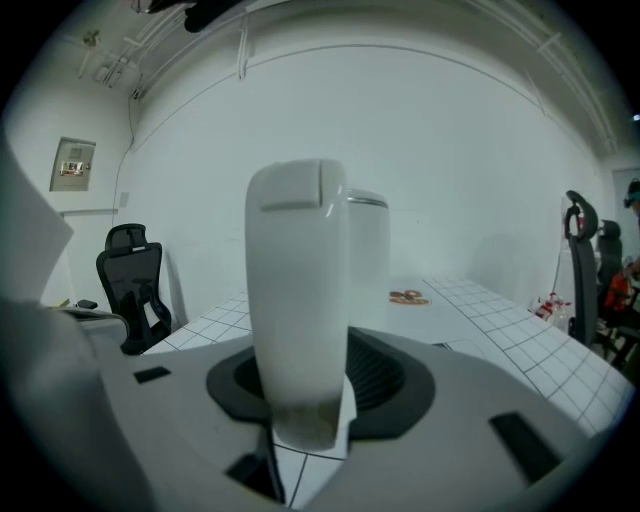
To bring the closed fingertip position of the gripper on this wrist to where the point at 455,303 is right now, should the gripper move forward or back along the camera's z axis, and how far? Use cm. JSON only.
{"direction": "forward", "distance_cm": 25.4}

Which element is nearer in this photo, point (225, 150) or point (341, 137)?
point (341, 137)

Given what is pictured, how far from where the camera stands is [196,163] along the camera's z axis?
675mm

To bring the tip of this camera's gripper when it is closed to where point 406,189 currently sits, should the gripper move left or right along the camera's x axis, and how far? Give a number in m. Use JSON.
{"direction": "right", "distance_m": 0.367}

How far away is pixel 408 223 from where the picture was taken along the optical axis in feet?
1.900

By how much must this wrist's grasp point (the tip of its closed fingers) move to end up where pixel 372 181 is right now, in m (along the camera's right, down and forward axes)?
(0.222, -0.355, 0.467)

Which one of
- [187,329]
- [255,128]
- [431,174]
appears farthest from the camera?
[255,128]

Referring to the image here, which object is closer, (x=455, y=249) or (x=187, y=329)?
(x=187, y=329)

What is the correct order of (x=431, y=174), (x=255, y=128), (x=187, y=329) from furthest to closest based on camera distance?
(x=255, y=128), (x=431, y=174), (x=187, y=329)

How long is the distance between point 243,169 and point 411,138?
79.7 centimetres

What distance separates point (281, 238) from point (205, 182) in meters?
0.978

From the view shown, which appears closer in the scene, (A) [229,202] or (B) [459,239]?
(B) [459,239]

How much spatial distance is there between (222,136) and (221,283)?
0.835m

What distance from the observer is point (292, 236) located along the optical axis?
5.4cm

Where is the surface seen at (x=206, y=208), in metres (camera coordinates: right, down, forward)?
(-0.635, -0.256, 0.709)

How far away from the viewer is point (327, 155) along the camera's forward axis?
0.581 metres

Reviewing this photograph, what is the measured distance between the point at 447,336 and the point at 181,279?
4.535 ft

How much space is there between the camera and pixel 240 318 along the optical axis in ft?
1.267

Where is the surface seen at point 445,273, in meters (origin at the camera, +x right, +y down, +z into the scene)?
(0.579, 0.089, 0.583)

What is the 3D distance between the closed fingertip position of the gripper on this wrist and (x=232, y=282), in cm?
80.5

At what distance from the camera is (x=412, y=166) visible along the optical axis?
0.535 metres

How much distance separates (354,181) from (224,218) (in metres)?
0.660

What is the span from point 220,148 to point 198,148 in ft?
0.671

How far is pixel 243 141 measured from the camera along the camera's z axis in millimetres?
618

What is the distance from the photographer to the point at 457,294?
40.7 cm

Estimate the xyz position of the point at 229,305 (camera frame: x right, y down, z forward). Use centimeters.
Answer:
(-31.3, 17.6, 46.1)

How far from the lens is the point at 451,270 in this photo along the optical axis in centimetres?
57.8
